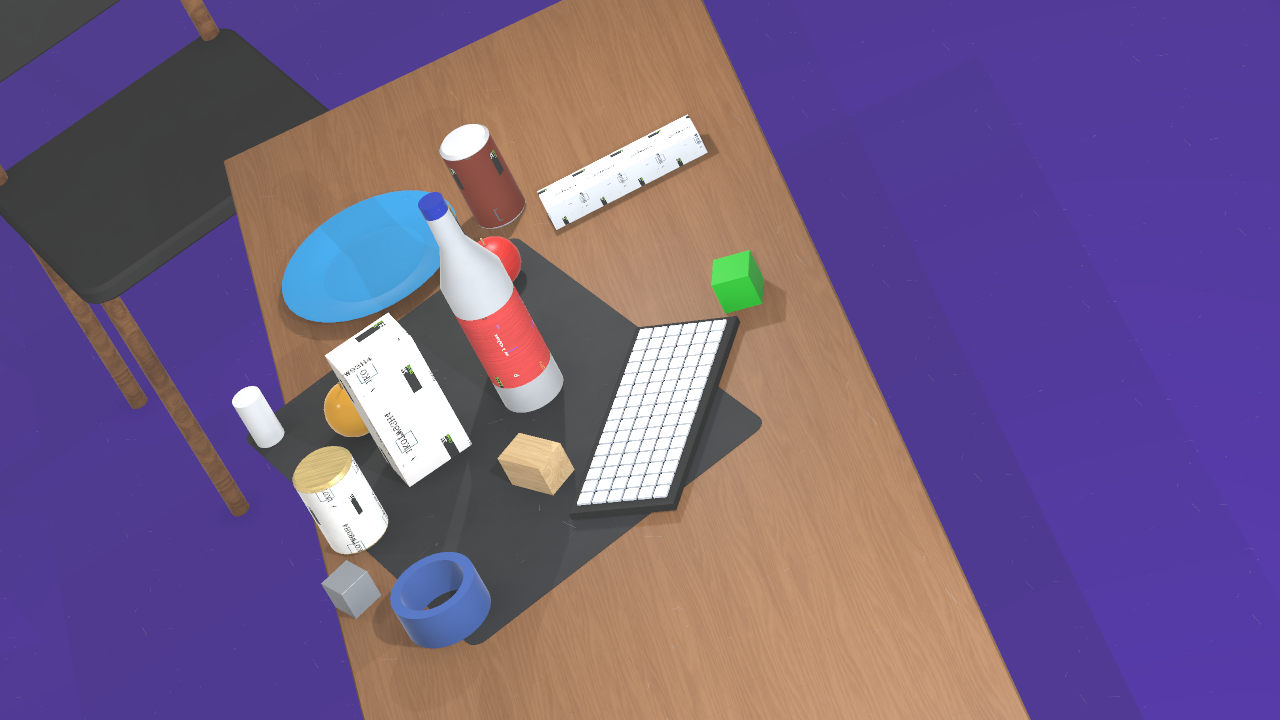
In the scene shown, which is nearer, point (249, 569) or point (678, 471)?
point (678, 471)

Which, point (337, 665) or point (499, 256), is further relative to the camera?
point (337, 665)

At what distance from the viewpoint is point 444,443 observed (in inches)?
187.38

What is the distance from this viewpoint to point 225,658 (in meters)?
5.751

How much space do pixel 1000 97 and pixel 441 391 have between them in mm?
1552

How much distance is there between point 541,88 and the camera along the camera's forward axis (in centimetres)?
526.7

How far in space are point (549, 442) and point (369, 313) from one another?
0.453 m

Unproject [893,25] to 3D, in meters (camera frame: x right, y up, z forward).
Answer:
(0.385, 0.508, 6.251)

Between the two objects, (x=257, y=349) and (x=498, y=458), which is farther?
(x=257, y=349)

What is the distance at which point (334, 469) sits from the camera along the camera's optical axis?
15.282 ft

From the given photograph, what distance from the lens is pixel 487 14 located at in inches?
264.21

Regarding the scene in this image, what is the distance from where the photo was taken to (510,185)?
505.5 centimetres

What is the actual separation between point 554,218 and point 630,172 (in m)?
0.108

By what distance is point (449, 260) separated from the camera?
466.2 cm

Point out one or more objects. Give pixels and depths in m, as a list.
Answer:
- box (398, 399): 4.703 m
- block (737, 281): 4.744 m

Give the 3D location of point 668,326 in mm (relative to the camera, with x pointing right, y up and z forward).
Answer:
(33, 39, 4777)

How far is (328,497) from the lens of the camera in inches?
183.15

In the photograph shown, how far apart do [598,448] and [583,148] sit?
60.1 centimetres
